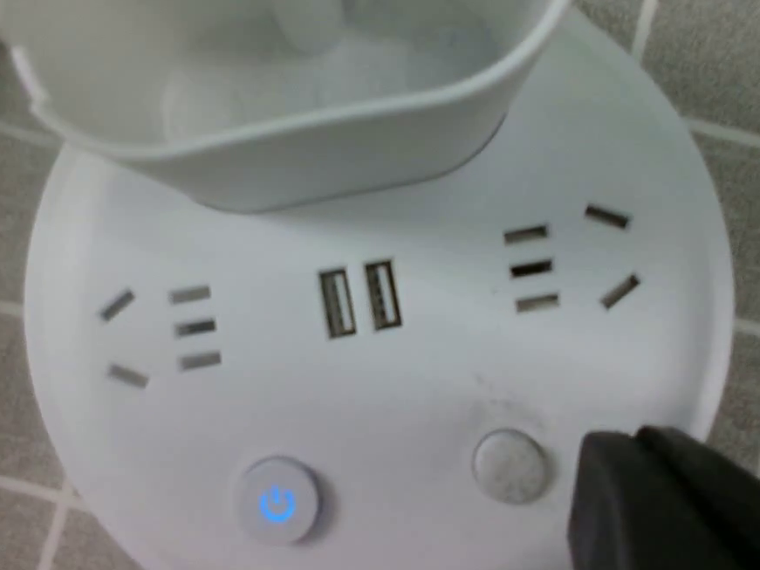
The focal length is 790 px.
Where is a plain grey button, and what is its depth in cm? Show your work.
Pixel: (510, 467)
Opposite edges: (474, 456), (552, 479)
Apparent span = sqrt((552 - 474)^2 + (479 - 456)^2) = 81 px
True span ≈ 1.4 cm
Depth = focal length * true span / apparent span = 790 * 1.4 / 81 = 13.7 cm
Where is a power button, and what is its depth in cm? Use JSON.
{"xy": [279, 504], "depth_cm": 14.3}
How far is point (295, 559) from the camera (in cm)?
14.5
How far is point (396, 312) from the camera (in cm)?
14.4
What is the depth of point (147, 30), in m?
0.133
